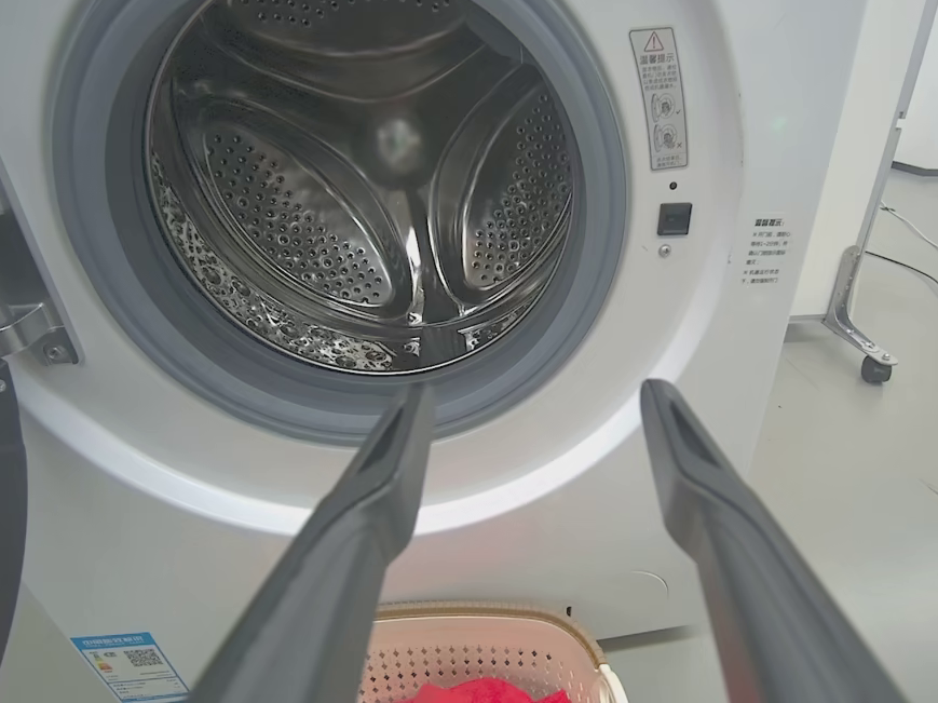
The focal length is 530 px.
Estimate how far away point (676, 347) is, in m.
0.369
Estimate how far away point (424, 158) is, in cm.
56.7
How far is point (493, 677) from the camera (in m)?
0.427
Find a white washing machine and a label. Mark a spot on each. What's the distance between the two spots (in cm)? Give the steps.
White washing machine: at (337, 164), depth ≈ 56.4 cm
Label: at (653, 40), depth ≈ 28.2 cm
Gap in the image plane ≈ 27.4 cm
Depth gap = 56.4 − 28.2 = 28.2 cm
Straight-line distance = √(gap in the image plane² + depth gap²) = √(27.4² + 28.2²) = 39.3 cm
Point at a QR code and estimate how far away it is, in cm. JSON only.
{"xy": [145, 658], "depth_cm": 40.7}
